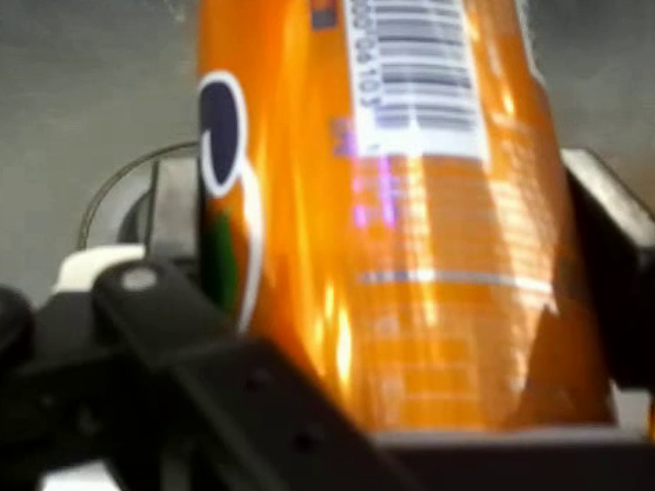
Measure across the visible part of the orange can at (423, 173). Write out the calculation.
True size ≈ 5.3 cm
Edges: (201, 223), (557, 144)
Size in the image = √((557 - 201)² + (223 - 144)²) = 365 px
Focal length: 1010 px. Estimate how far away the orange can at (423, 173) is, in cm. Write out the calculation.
Distance = focal length · true size / size in the image = 1010 · 5.3 / 365 = 14.7 cm
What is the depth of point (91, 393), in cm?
11.6
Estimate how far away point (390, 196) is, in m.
0.134
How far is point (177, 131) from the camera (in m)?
0.362
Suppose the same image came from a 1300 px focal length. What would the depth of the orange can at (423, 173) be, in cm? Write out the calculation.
Distance = focal length · true size / size in the image = 1300 · 5.3 / 365 = 18.9 cm
